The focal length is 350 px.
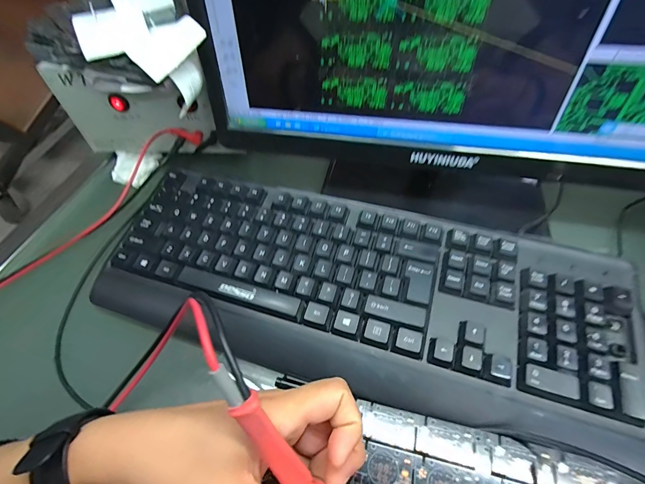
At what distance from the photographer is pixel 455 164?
0.316 m

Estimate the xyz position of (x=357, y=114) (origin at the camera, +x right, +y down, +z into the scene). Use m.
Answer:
(0.030, -0.114, 0.309)

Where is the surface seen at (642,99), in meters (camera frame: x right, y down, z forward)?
(0.227, -0.102, 0.254)

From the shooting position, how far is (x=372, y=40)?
0.264 metres

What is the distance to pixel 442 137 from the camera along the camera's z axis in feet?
1.002

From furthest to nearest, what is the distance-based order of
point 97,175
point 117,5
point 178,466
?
point 97,175, point 117,5, point 178,466

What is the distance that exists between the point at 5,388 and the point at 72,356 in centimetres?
13.0

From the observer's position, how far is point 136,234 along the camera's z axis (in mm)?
334

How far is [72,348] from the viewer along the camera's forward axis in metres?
0.300

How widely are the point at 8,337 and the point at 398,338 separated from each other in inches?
15.00

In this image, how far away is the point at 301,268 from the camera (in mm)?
301

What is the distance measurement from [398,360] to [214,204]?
0.723 ft

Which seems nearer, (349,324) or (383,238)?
(349,324)

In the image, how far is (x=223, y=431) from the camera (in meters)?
0.173

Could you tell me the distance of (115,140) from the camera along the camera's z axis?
42.4cm

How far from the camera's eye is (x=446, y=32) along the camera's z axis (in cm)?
25.0

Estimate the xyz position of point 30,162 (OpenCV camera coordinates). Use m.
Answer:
(-1.064, -0.291, 1.231)

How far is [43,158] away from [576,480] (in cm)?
165.1

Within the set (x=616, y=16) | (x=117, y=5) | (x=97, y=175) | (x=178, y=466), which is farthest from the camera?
(x=97, y=175)

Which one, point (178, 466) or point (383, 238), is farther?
point (383, 238)

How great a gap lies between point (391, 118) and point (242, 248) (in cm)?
17.5

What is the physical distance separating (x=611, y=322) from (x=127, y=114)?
0.498m

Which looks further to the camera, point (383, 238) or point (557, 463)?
point (383, 238)
